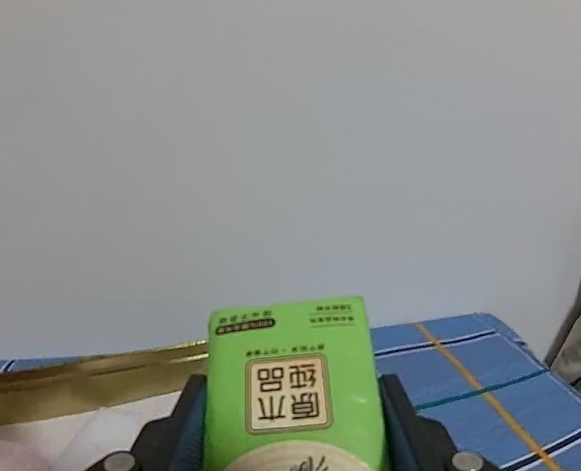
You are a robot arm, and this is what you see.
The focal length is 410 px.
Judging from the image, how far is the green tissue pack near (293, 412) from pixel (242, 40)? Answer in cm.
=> 26.3 cm
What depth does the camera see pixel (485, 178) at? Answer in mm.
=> Looks like 362 mm.
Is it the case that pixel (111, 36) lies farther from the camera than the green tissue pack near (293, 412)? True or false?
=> true
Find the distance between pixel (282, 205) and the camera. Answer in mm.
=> About 323 mm from the camera.
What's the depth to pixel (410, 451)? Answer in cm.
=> It's about 7.6 cm away.
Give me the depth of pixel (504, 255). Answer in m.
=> Roughly 0.398 m.
